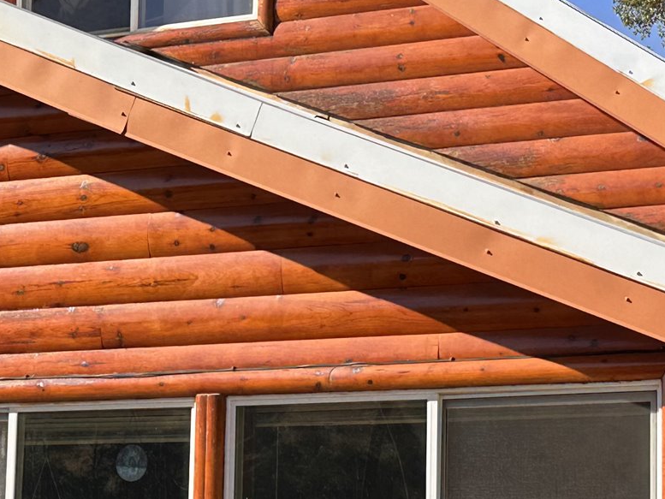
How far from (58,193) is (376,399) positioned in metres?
2.04

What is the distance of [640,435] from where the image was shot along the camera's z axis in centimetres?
704

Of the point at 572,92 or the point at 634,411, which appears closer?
the point at 634,411

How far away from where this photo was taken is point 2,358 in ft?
27.9

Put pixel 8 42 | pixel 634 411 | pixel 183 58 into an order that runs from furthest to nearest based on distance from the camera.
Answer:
pixel 183 58 → pixel 8 42 → pixel 634 411

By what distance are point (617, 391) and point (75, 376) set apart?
269 cm

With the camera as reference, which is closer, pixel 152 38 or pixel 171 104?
pixel 171 104

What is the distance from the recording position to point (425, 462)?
24.4ft

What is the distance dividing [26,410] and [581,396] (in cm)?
283

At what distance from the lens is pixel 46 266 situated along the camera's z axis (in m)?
8.54

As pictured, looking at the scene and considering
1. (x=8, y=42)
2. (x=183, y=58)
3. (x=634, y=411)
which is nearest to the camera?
(x=634, y=411)

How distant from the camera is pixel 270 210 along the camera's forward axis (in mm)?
8049

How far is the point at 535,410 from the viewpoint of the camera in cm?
729

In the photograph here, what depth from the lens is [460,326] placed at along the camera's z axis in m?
7.44

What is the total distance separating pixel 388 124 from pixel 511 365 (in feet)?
8.17

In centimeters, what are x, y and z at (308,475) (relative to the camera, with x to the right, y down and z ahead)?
(-11, 102, 771)

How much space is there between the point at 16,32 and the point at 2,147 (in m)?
0.71

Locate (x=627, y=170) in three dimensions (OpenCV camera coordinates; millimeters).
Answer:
(1503, -401, 8741)

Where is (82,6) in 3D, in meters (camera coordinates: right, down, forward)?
(-1.52, -1.47, 10.71)

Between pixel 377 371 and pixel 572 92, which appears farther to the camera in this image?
pixel 572 92

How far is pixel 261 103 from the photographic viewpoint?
299 inches

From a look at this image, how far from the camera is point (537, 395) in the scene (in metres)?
7.28

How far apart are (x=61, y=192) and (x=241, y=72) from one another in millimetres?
1766
